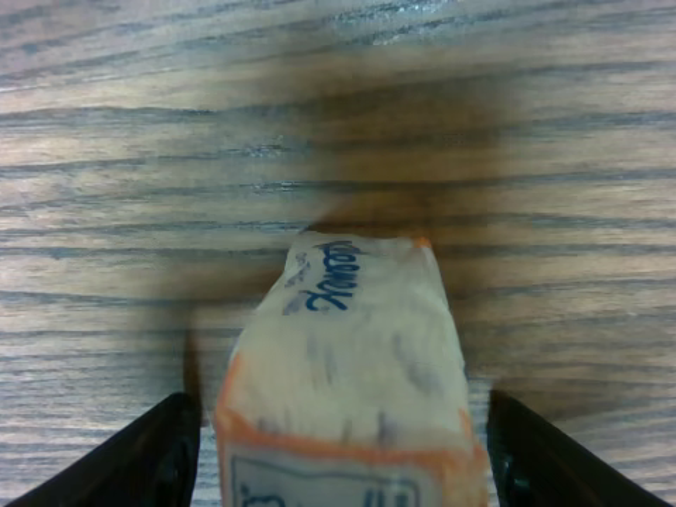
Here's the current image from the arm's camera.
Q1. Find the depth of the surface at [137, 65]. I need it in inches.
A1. Around 3.1in.

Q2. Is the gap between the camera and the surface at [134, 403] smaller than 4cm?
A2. no

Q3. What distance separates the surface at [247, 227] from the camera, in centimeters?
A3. Its depth is about 8.6cm.

